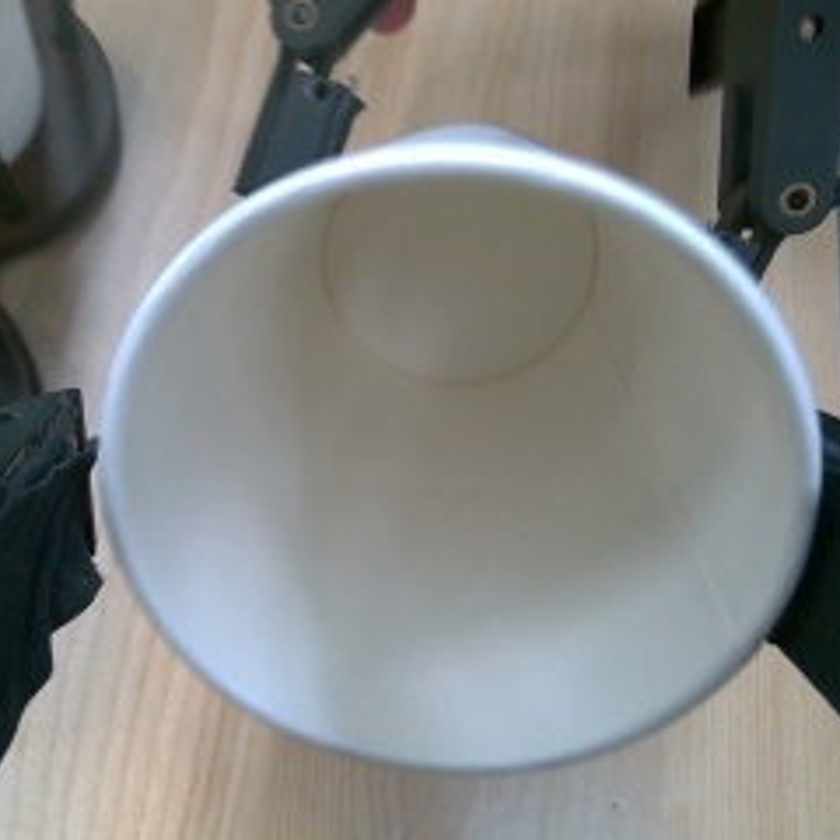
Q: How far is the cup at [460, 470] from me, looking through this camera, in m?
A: About 0.126 m.
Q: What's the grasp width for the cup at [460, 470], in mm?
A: About 71 mm.
